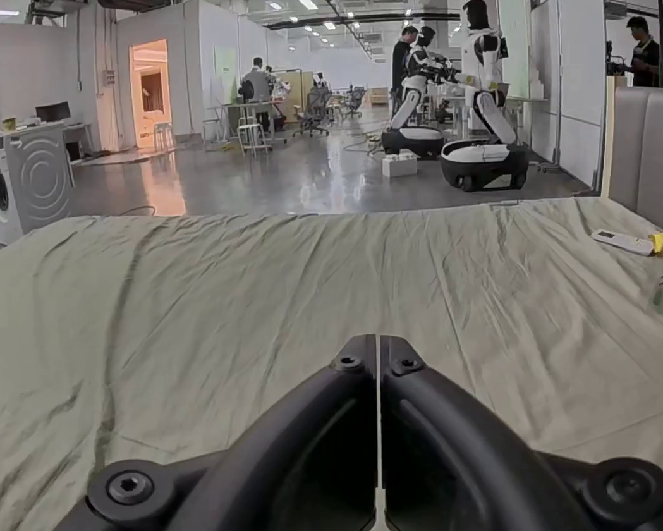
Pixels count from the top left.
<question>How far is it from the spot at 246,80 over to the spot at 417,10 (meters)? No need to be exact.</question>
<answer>3.7</answer>
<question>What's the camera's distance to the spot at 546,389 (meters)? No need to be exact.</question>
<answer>0.4</answer>
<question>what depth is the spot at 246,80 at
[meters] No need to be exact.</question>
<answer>5.6</answer>
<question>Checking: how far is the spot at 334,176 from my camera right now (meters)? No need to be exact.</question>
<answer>3.7</answer>
